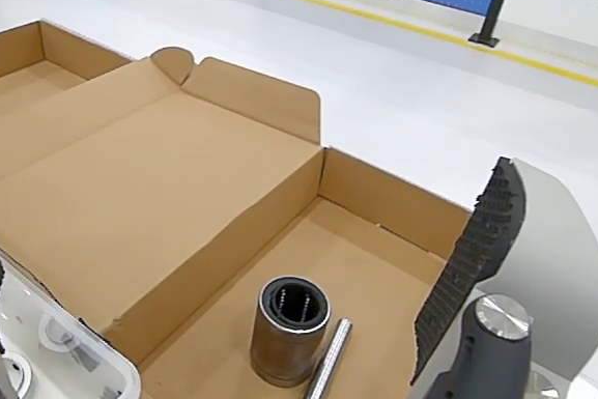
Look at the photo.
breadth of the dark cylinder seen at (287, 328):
4.7 centimetres
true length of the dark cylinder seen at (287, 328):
8.1 centimetres
